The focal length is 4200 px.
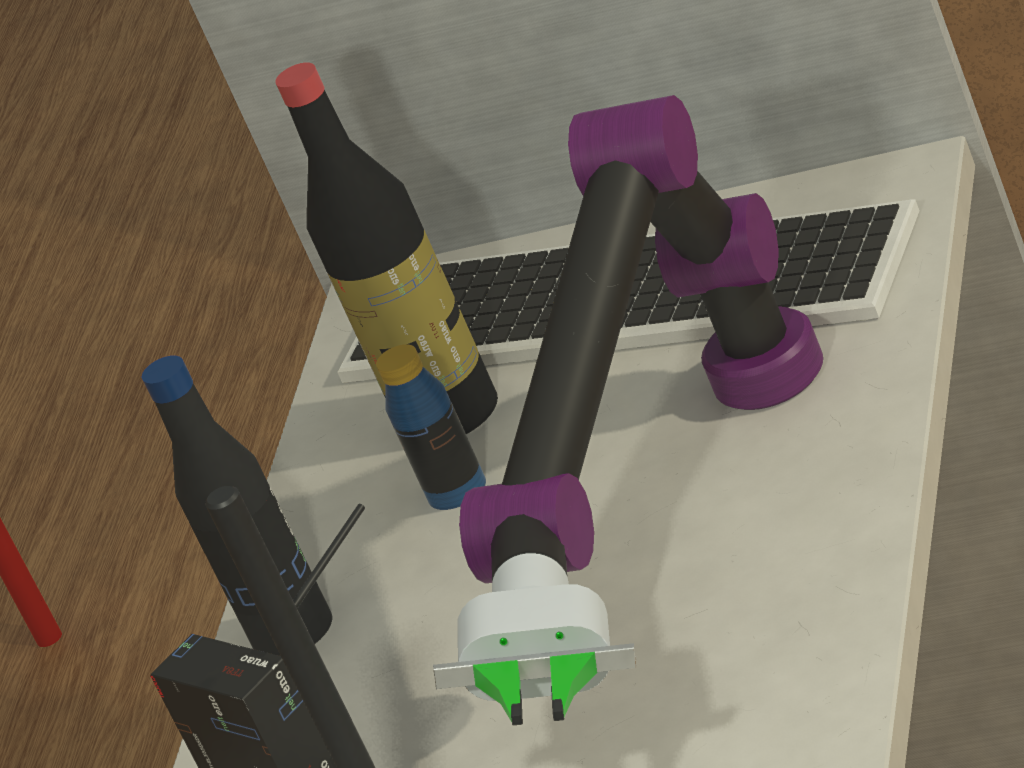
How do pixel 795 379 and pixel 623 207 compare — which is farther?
pixel 795 379

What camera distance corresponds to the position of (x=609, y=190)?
274.0 cm

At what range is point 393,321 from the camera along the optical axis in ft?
9.780

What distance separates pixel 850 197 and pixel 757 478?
334 millimetres

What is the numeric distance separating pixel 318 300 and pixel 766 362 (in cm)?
182.5

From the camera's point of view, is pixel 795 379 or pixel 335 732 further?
pixel 795 379

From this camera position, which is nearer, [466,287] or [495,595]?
[495,595]

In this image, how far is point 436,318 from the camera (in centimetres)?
299.3

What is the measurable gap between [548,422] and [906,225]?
1.491 ft

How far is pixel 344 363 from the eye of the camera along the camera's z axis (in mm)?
3152

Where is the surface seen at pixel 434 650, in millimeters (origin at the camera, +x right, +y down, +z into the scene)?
(-52, 180, 2832)

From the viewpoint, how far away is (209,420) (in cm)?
281.1

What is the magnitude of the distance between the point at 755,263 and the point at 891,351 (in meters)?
0.132

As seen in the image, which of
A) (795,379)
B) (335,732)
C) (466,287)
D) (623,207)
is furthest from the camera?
(466,287)

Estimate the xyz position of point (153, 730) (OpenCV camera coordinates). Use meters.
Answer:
(-0.352, 0.340, 4.120)

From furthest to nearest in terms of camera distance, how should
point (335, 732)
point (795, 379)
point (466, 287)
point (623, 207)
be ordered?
point (466, 287), point (795, 379), point (623, 207), point (335, 732)

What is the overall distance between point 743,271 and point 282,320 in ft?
6.106

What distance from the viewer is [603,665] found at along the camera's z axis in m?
2.536

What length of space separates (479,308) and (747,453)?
0.335 metres

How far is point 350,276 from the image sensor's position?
2965 millimetres

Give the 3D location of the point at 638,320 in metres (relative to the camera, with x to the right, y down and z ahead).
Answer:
(0.092, -0.046, 3.046)

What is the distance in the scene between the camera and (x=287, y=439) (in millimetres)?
3121

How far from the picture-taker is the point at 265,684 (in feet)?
8.436
